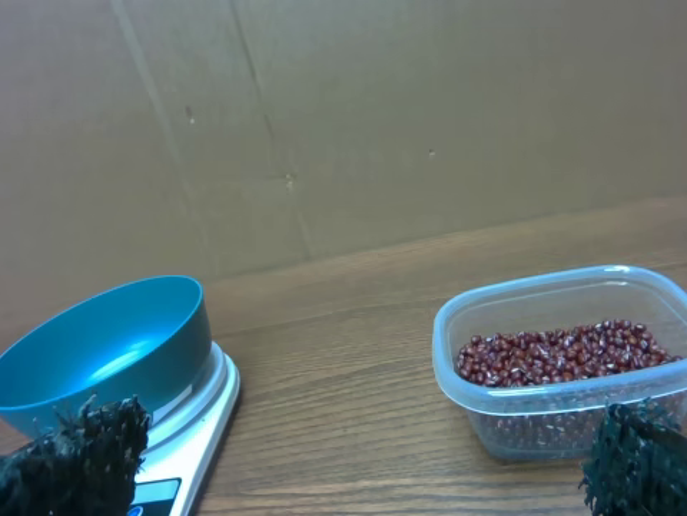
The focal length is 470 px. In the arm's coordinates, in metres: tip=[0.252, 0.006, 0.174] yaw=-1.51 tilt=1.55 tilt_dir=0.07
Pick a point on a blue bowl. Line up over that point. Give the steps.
Blue bowl: pixel (118, 349)
Where the gripper would land: below the image
Offset right in the image ~ -0.282 m
Offset up in the image ~ 0.279 m
Image right, in the arm's axes = (cos(yaw), sin(yaw)) = (cos(-1.51), sin(-1.51)) = (0.061, -0.998)
Image up, in the arm's axes = (-sin(yaw), cos(yaw)) = (0.998, 0.061)
Move = offset right * image right + offset up * image up = -0.282 * (0.061, -0.998) + 0.279 * (0.998, 0.061) = (0.261, 0.298) m
Target = tip + move = (0.252, 0.006) + (0.261, 0.298) = (0.513, 0.304) m
Length of the move = sqrt(0.261**2 + 0.298**2) = 0.396 m
Already lined up (within 0.02 m)? 0.396 >= 0.02, so no
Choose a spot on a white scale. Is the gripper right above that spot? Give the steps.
White scale: pixel (192, 420)
Where the gripper would land: below the image
Offset right in the image ~ -0.184 m
Offset up in the image ~ 0.195 m
Image right, in the arm's axes = (cos(yaw), sin(yaw)) = (cos(-1.51), sin(-1.51)) = (0.061, -0.998)
Image up, in the arm's axes = (-sin(yaw), cos(yaw)) = (0.998, 0.061)
Move = offset right * image right + offset up * image up = -0.184 * (0.061, -0.998) + 0.195 * (0.998, 0.061) = (0.183, 0.196) m
Target = tip + move = (0.252, 0.006) + (0.183, 0.196) = (0.435, 0.202) m
Length of the move = sqrt(0.183**2 + 0.196**2) = 0.268 m
Lined up (within 0.02 m)? 0.268 >= 0.02, so no
